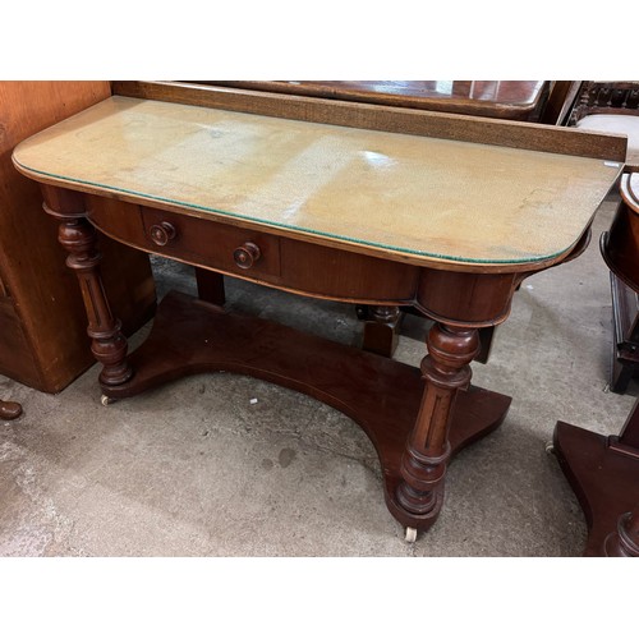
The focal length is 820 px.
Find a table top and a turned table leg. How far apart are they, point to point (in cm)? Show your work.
Table top: at (330, 178), depth ≈ 165.6 cm
Turned table leg: at (435, 421), depth ≈ 171.8 cm
Difference across the image ≈ 54.1 cm
Depth difference = 171.8 − 165.6 = 6.2 cm
Total distance = √(difference across the image² + depth difference²) = √(54.1² + 6.2²) = 54.5 cm
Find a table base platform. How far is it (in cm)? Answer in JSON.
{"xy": [309, 376], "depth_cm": 220.9}
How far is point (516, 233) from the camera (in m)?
1.48
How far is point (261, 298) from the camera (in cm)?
271.4
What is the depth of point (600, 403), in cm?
226.5
